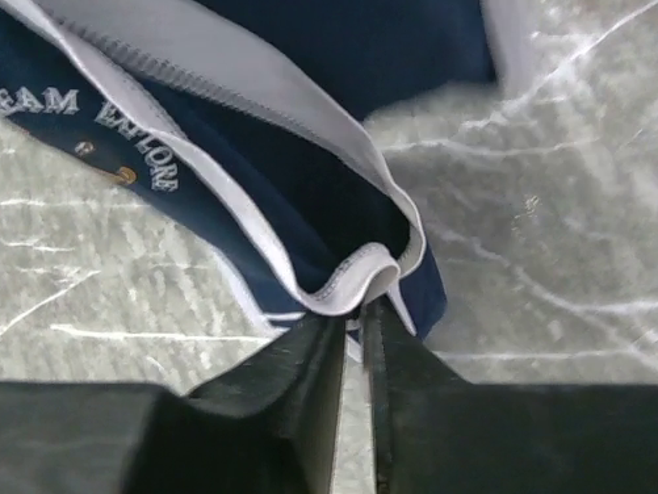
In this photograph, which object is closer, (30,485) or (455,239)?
(30,485)

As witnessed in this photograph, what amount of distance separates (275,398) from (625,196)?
21.1 cm

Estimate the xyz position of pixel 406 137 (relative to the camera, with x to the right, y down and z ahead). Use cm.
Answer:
(4.1, -5.8, 26.7)

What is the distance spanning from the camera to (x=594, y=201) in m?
0.229

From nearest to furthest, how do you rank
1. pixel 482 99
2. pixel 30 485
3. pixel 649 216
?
pixel 30 485 < pixel 649 216 < pixel 482 99

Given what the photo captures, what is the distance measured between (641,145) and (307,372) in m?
0.207

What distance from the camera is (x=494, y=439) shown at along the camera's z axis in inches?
1.28

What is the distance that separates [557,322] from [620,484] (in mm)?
221

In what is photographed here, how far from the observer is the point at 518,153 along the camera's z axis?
24.5cm

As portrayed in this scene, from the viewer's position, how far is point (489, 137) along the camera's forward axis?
0.251 m

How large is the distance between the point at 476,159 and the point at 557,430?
23.5cm

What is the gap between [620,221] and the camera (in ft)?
0.737

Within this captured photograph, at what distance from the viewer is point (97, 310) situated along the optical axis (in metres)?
0.329

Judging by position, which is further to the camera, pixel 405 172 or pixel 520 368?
pixel 405 172

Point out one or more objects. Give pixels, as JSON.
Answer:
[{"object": "underwear", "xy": [272, 26]}]

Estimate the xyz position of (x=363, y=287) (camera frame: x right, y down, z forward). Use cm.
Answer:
(0.9, 1.0, 13.1)

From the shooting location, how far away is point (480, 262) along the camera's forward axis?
0.246 m

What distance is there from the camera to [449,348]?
248 millimetres
